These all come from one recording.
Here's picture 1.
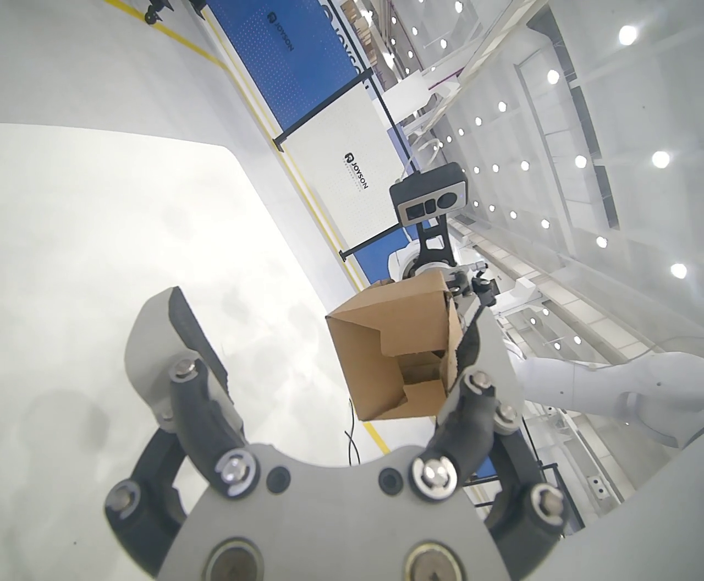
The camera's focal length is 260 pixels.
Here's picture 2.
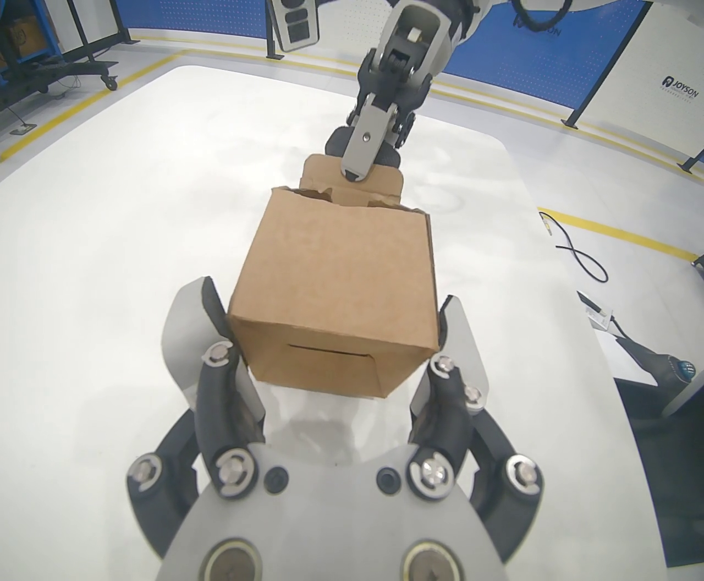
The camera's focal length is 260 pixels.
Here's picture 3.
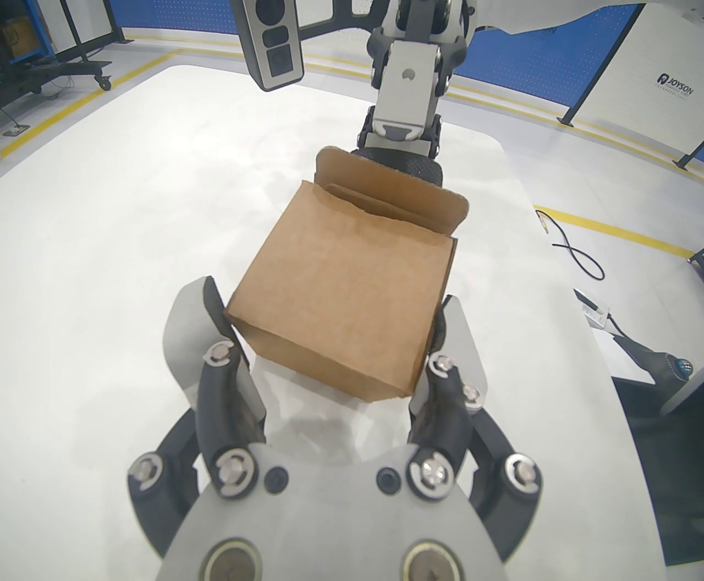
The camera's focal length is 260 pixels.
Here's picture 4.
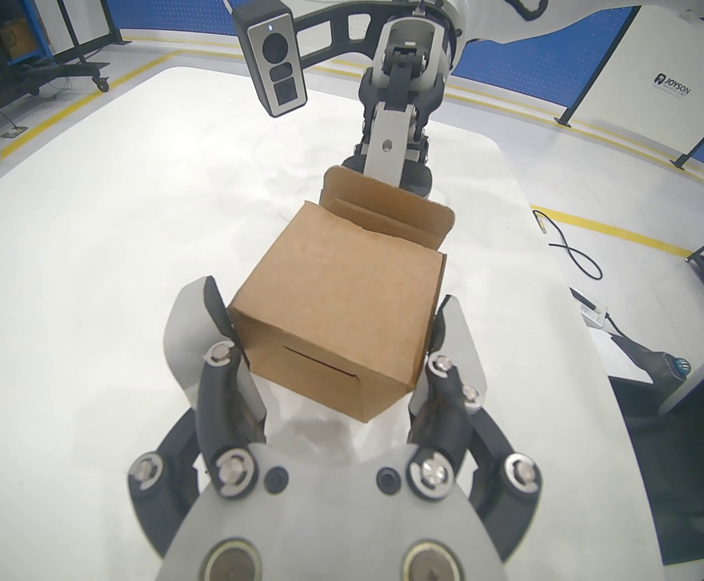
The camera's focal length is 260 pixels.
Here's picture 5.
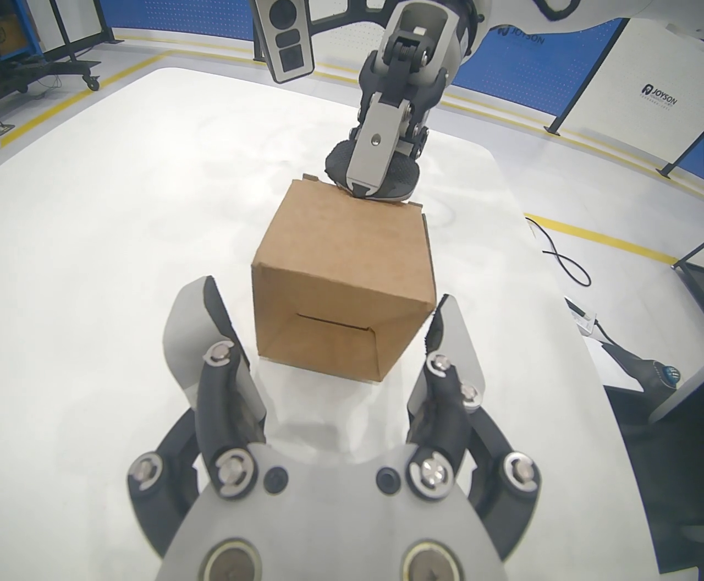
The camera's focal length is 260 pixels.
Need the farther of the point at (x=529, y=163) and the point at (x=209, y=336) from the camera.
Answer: The point at (x=529, y=163)
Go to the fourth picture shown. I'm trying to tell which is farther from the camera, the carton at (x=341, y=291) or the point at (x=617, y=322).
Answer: The point at (x=617, y=322)
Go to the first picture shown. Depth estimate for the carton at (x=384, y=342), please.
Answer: 17 cm
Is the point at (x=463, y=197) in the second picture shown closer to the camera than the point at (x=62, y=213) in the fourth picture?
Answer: No
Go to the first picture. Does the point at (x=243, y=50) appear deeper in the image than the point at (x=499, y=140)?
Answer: No
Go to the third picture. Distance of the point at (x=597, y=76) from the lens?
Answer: 202 cm
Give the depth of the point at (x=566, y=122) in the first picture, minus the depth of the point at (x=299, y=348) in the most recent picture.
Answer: 357 cm
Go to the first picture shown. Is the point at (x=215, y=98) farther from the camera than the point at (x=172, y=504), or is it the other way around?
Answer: The point at (x=215, y=98)
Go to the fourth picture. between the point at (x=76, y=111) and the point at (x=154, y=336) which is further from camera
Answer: The point at (x=76, y=111)
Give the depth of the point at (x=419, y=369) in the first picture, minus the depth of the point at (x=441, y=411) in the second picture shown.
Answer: 10 cm
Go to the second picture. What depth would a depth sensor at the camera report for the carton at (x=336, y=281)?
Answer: 11 cm
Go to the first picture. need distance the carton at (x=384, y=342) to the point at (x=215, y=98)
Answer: 265 cm
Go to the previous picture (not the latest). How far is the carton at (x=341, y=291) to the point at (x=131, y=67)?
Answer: 313 cm
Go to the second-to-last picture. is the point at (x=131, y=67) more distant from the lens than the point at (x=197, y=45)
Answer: No
